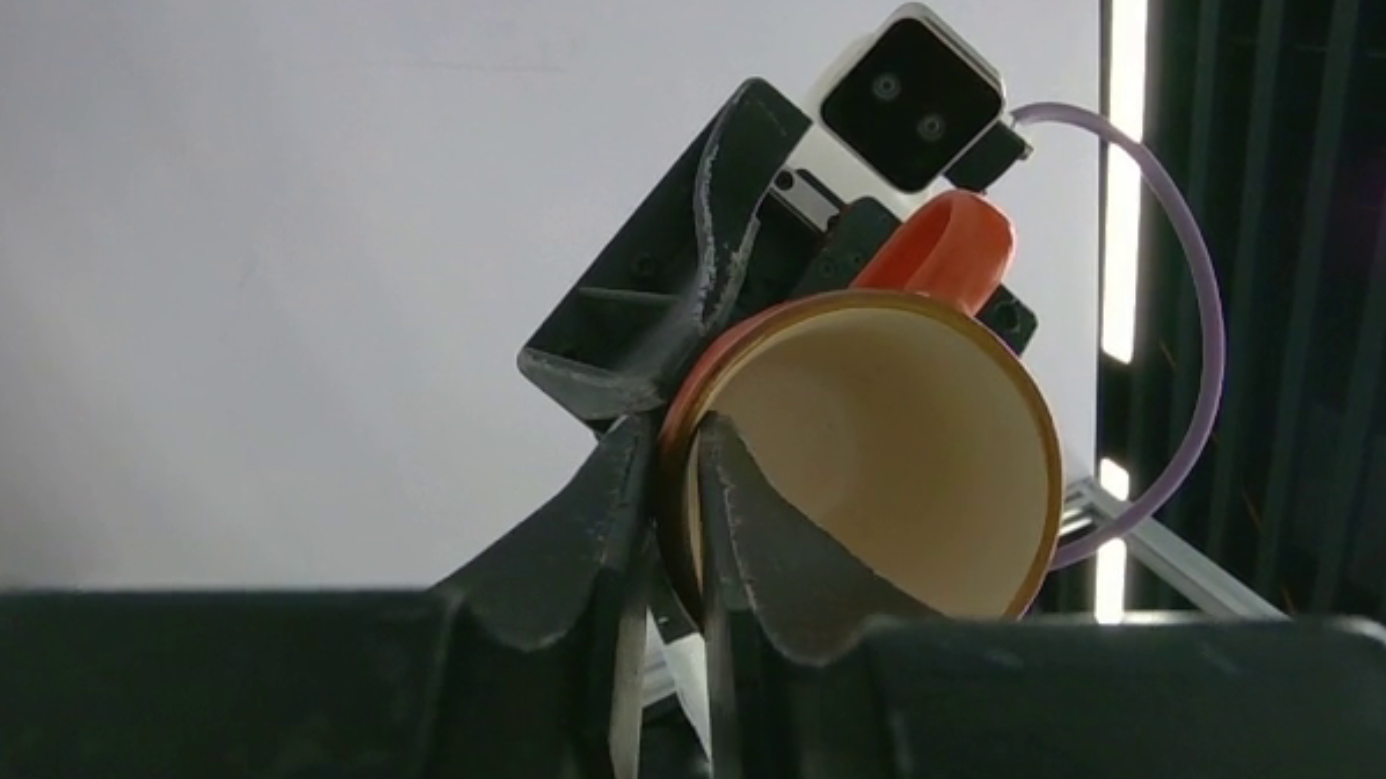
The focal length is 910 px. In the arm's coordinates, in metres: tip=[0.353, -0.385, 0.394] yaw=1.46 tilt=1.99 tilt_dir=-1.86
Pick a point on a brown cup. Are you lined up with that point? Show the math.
Brown cup: at (893, 420)
Spot straight below the gripper: (671, 435)
Gap right in the picture ≈ 0.011 m
Gap up in the picture ≈ 0.005 m
Picture right, in the arm's axes = (cos(yaw), sin(yaw)) = (cos(1.46), sin(1.46)) = (0.111, 0.994)
Picture up, in the arm's axes = (-sin(yaw), cos(yaw)) = (-0.994, 0.111)
Move = gap right * picture right + gap up * picture up = 0.011 * (0.111, 0.994) + 0.005 * (-0.994, 0.111) = (-0.004, 0.011) m
Goal = tip + move = (0.353, -0.385) + (-0.004, 0.011) = (0.349, -0.374) m
Length of the move = sqrt((-0.004)^2 + 0.011^2) = 0.012 m
Lined up (within 0.02 m)? 0.012 < 0.02, so yes
